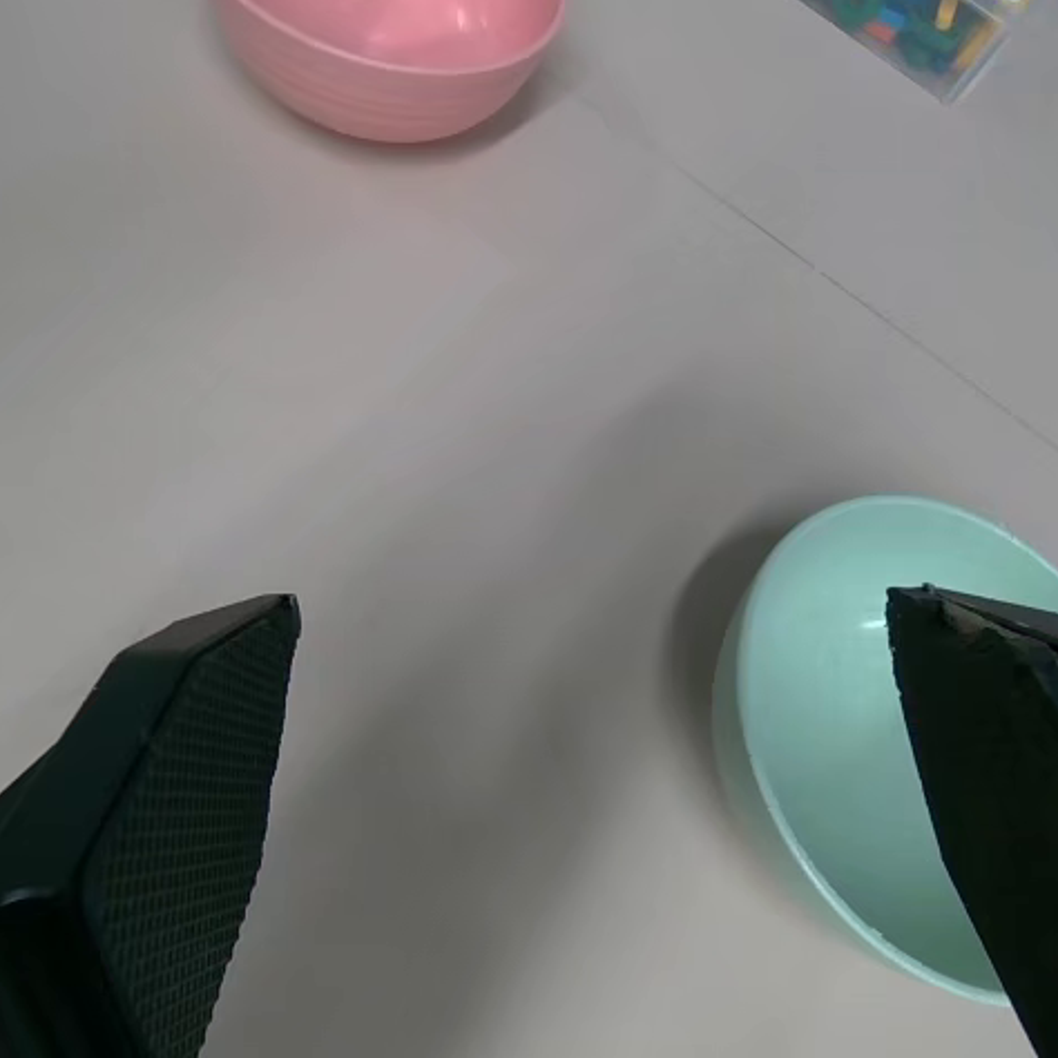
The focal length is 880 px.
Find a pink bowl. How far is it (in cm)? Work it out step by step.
Pixel: (402, 88)
Edge pixels: (244, 64), (536, 64)
Size in pixels = 536 - 244 = 292 px
True size ≈ 10.1 cm
Distance from the camera = focal length × true size / size in pixels = 880 × 10.1 / 292 = 30.4 cm
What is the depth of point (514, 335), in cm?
31.6
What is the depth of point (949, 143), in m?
0.474
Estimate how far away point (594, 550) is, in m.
0.286
